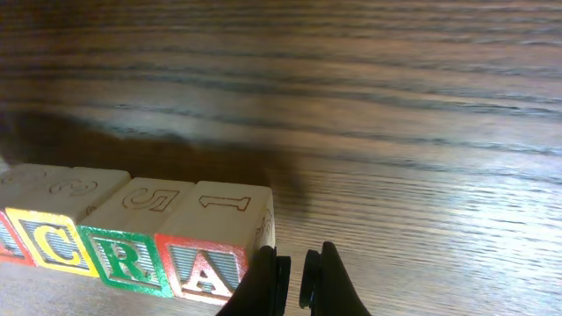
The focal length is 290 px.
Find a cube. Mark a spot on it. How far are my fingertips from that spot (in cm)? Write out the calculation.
Where the fingertips would meet: pixel (277, 261), depth ≈ 9.5 cm
Cube: pixel (209, 237), depth ≈ 8.3 cm
Ahead = object depth − fingertip depth = 8.3 − 9.5 = -1.2 cm
Right of the fingertips ≈ -2.0 cm
Down from the fingertips ≈ -1.1 cm
Total distance = √(ahead² + right² + down²) = √((-1.2)² + (-2.0)² + (-1.1)²) = 2.6 cm
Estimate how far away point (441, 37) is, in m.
0.072
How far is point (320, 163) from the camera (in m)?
0.097
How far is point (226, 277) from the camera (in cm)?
8.7
